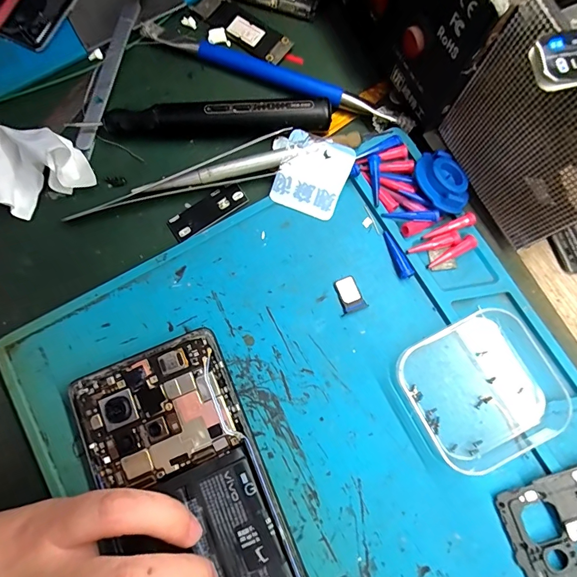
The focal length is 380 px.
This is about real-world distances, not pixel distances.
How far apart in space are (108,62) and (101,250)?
11.3 cm

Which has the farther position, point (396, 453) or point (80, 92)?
point (80, 92)

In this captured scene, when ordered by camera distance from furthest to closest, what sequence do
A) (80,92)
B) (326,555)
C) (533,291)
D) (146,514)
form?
(80,92) > (533,291) > (326,555) > (146,514)

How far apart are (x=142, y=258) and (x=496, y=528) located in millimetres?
219

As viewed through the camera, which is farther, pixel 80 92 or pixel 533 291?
pixel 80 92

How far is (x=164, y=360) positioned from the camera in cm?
19.0

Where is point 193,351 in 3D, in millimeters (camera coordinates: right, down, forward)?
(-47, 31, 191)

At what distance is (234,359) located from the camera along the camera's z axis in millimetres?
196

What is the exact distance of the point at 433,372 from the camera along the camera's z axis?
0.192 meters

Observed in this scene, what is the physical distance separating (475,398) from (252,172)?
165mm

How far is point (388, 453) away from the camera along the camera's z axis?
18.6 cm

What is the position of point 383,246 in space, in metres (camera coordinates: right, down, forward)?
(0.051, -0.022, 0.206)

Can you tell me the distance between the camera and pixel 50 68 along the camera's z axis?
23.2cm

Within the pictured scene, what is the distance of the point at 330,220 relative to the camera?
0.687 feet

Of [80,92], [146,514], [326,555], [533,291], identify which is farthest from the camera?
[80,92]

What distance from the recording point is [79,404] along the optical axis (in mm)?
185

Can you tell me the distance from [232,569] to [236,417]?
6.4 centimetres

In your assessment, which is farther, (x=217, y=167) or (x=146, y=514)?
(x=217, y=167)

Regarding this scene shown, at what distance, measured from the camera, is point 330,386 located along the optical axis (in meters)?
0.193

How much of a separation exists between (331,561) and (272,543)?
3.0cm

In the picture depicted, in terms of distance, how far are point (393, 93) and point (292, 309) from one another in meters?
0.139

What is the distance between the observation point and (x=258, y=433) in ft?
0.619

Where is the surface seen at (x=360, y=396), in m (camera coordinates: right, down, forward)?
(0.036, 0.054, 0.192)
